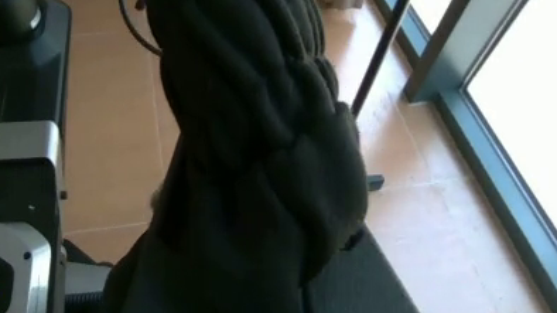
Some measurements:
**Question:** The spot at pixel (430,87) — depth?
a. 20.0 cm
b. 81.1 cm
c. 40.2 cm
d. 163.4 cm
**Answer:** d

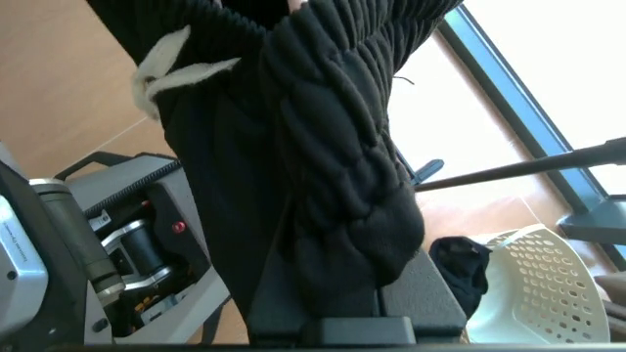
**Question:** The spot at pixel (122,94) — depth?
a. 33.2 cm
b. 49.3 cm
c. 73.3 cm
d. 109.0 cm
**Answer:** d

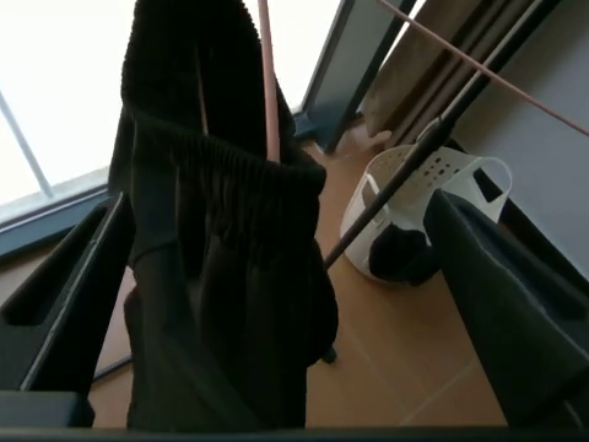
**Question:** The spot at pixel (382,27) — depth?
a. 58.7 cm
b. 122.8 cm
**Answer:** b

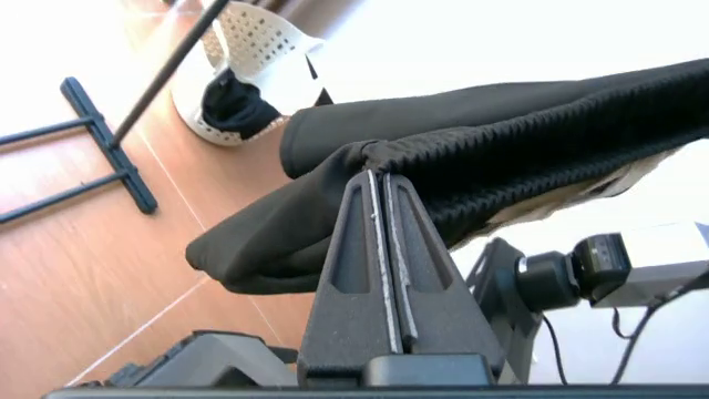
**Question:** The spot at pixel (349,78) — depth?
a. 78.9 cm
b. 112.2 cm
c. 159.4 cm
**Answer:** c

